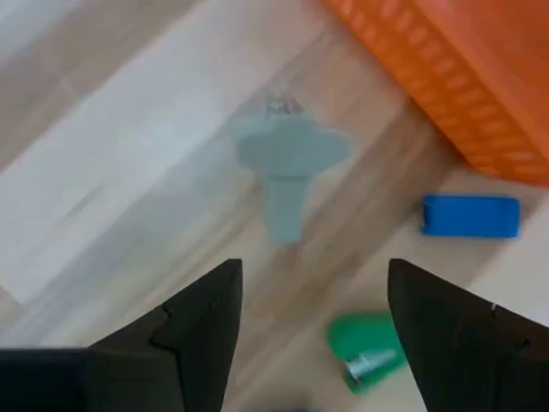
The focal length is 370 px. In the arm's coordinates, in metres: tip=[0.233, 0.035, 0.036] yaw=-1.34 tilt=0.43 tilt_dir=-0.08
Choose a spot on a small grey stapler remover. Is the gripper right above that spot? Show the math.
Small grey stapler remover: at (287, 166)
Spot straight below the gripper: (291, 261)
Error right in the image ≈ -0.006 m
Error up in the image ≈ 0.035 m
Image right, in the arm's axes = (cos(yaw), sin(yaw)) = (cos(-1.34), sin(-1.34)) = (0.229, -0.973)
Image up, in the arm's axes = (-sin(yaw), cos(yaw)) = (0.973, 0.229)
Move = error right × image right + error up × image up = -0.006 × (0.229, -0.973) + 0.035 × (0.973, 0.229) = (0.033, 0.014) m
Target = tip + move = (0.233, 0.035) + (0.033, 0.014) = (0.266, 0.049) m
Distance to move = √(0.033² + 0.014²) = 0.036 m
Lined up (within 0.02 m)? 0.036 ≥ 0.02, so no
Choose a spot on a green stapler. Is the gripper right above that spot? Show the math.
Green stapler: at (367, 353)
Spot straight below the gripper: (291, 261)
Error right in the image ≈ 0.029 m
Error up in the image ≈ -0.037 m
Image right, in the arm's axes = (cos(yaw), sin(yaw)) = (cos(-1.34), sin(-1.34)) = (0.229, -0.973)
Image up, in the arm's axes = (-sin(yaw), cos(yaw)) = (0.973, 0.229)
Move = error right × image right + error up × image up = 0.029 × (0.229, -0.973) + (-0.037) × (0.973, 0.229) = (-0.029, -0.037) m
Target = tip + move = (0.233, 0.035) + (-0.029, -0.037) = (0.204, -0.002) m
Distance to move = √((-0.029)² + (-0.037)²) = 0.047 m
Lined up (within 0.02 m)? 0.047 ≥ 0.02, so no
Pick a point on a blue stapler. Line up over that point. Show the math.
Blue stapler: at (469, 215)
Spot straight below the gripper: (291, 261)
Error right in the image ≈ 0.072 m
Error up in the image ≈ 0.019 m
Image right, in the arm's axes = (cos(yaw), sin(yaw)) = (cos(-1.34), sin(-1.34)) = (0.229, -0.973)
Image up, in the arm's axes = (-sin(yaw), cos(yaw)) = (0.973, 0.229)
Move = error right × image right + error up × image up = 0.072 × (0.229, -0.973) + 0.019 × (0.973, 0.229) = (0.035, -0.066) m
Target = tip + move = (0.233, 0.035) + (0.035, -0.066) = (0.268, -0.031) m
Distance to move = √(0.035² + (-0.066)²) = 0.075 m
Lined up to begin with (within 0.02 m)? 0.075 ≥ 0.02, so no
